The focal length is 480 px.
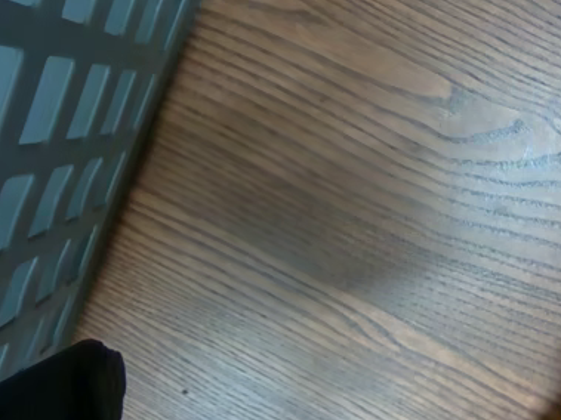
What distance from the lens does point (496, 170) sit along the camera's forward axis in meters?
0.233

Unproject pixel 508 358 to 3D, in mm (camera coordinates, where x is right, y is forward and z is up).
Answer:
(123, 247, -81)

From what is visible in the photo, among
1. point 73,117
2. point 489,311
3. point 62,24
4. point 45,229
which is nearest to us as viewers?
point 62,24

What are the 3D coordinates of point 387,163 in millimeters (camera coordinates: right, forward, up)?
(55, 244, 24)

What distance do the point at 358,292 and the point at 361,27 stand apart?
0.138 metres

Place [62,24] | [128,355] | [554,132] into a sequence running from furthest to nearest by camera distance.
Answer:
[128,355], [554,132], [62,24]

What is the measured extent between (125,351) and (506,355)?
0.704ft

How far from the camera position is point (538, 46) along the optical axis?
0.220m

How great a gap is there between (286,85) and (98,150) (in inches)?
3.89

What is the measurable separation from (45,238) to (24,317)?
0.043 m

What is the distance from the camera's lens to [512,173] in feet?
0.759

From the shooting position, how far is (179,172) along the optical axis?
26.7 cm

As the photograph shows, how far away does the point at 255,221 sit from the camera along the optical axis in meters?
0.263

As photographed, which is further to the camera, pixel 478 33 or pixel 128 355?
pixel 128 355

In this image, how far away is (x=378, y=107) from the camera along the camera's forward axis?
9.46 inches

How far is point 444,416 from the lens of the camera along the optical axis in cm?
25.9

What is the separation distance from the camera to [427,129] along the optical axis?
23.7 centimetres

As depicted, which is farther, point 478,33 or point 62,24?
point 478,33

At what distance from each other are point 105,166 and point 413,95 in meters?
0.147

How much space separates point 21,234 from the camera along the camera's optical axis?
6.68 inches

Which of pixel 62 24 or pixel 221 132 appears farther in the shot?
pixel 221 132

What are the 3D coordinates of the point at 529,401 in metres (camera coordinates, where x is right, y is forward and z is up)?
(0.136, 0.248, -0.105)

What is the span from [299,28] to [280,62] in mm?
20
